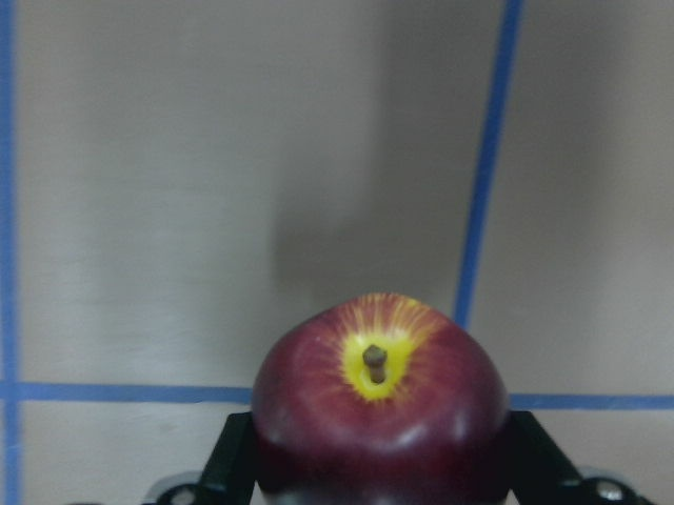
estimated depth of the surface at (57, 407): 0.262 meters
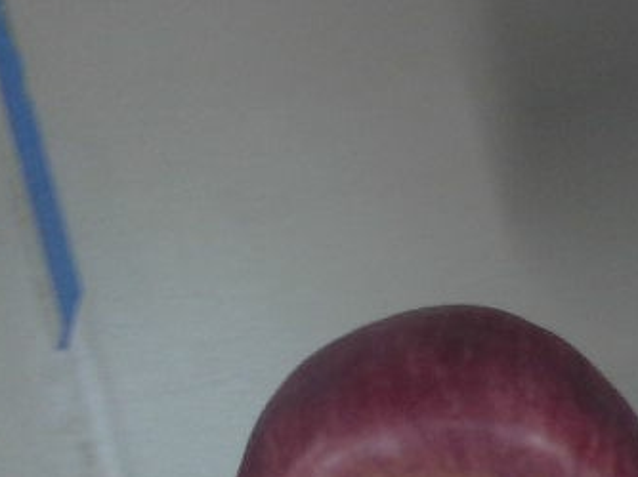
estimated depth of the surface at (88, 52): 0.317 meters
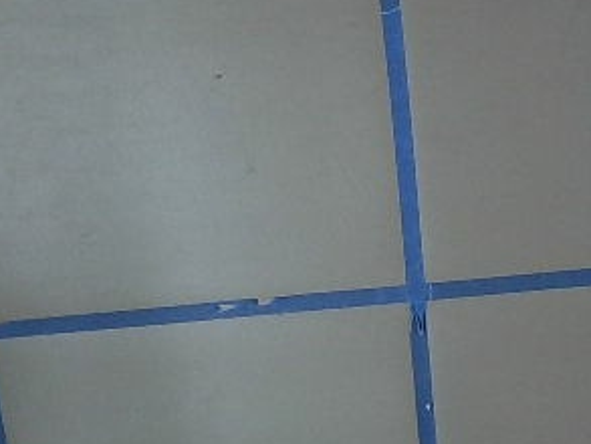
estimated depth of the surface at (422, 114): 0.490 meters
